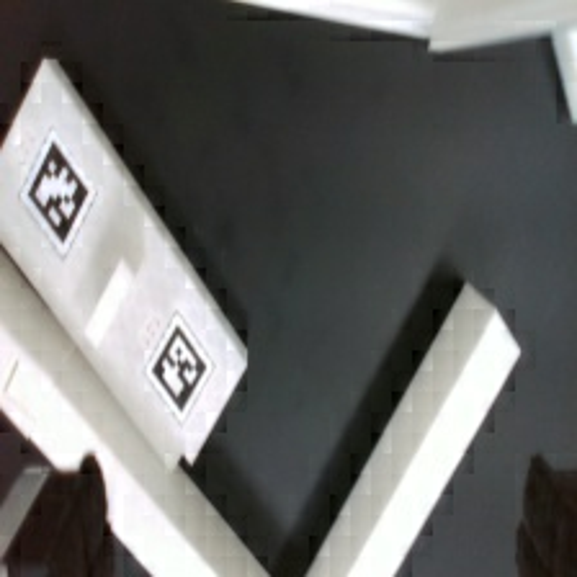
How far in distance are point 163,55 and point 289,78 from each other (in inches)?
2.48

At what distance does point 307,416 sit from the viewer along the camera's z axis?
0.237 metres

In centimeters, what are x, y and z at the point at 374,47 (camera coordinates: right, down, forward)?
(4.3, -6.9, 21.2)

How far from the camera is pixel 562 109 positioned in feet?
0.740

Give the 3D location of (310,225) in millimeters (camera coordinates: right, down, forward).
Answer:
(10, -18, 222)

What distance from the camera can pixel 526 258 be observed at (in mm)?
237

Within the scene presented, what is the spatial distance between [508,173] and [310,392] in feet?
0.430

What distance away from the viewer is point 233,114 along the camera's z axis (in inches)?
8.25

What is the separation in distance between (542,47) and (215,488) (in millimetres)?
228

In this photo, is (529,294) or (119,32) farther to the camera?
(529,294)

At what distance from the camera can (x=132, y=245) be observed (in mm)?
202

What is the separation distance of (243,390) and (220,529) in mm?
48

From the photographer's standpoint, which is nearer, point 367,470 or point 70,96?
point 70,96

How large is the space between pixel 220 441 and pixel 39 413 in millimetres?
90

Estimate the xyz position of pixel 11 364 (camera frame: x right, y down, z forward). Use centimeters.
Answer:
(-13.0, 2.1, 18.8)

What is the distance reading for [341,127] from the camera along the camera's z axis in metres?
0.216

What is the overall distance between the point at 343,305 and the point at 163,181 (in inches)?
4.11

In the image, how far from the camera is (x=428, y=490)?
218 mm

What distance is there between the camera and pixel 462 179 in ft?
0.743

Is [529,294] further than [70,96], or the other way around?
[529,294]

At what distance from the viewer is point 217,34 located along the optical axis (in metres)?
0.204
